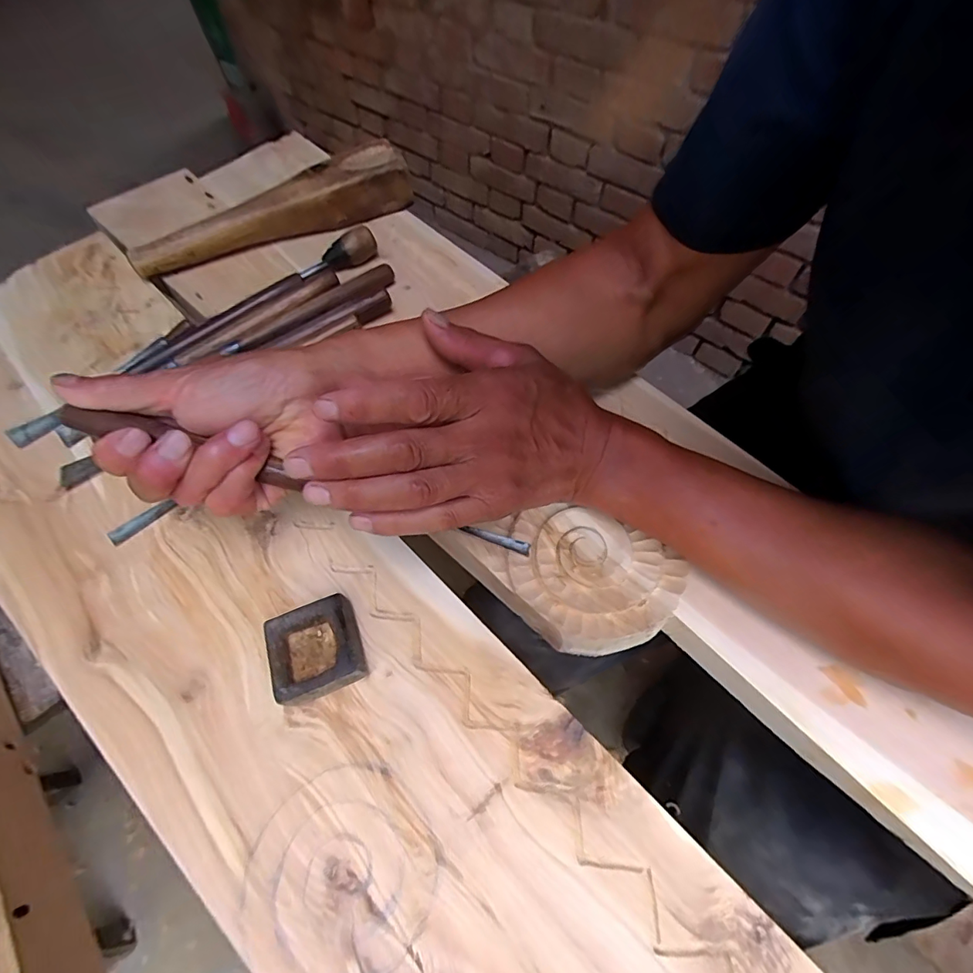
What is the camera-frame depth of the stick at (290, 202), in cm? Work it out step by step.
Edge pixels: (130, 260), (408, 168)
Real size across the line of sight ≈ 29.2 cm
Size in pixels = √((408 - 130)² + (260 - 168)²) = 293 px
Focal length ≈ 460 px
Depth = focal length × real size / size in pixels = 460 × 29.2 / 293 = 45.8 cm
